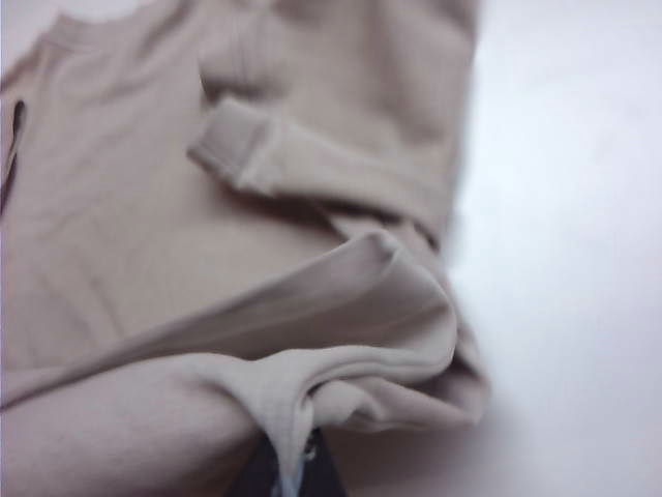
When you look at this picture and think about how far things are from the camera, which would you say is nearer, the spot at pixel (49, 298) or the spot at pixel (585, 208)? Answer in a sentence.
Of the spot at pixel (49, 298) and the spot at pixel (585, 208), the shallower in depth is the spot at pixel (585, 208).
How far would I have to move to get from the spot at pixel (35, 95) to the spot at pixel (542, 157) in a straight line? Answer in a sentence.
A straight line from the spot at pixel (35, 95) to the spot at pixel (542, 157) would be 0.430 meters long.
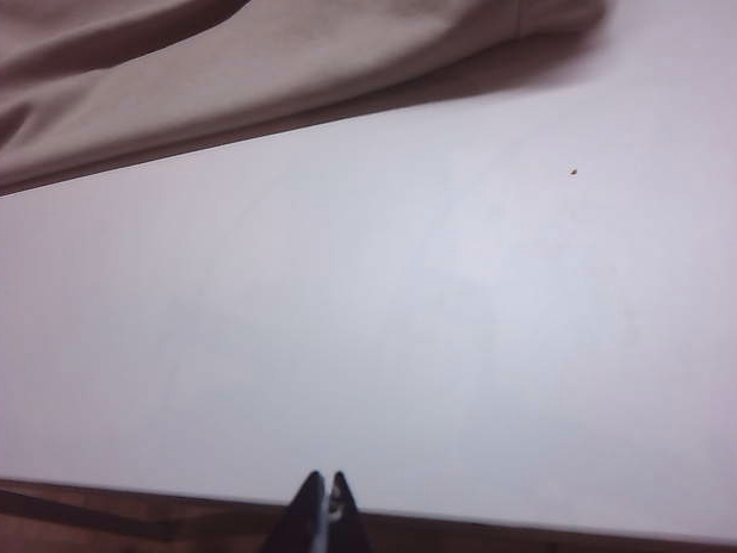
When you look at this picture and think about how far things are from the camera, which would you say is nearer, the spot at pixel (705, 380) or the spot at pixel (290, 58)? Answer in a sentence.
Of the spot at pixel (705, 380) and the spot at pixel (290, 58), the shallower in depth is the spot at pixel (705, 380).
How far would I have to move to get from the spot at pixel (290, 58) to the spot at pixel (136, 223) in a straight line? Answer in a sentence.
A straight line from the spot at pixel (290, 58) to the spot at pixel (136, 223) would be 0.117 meters long.
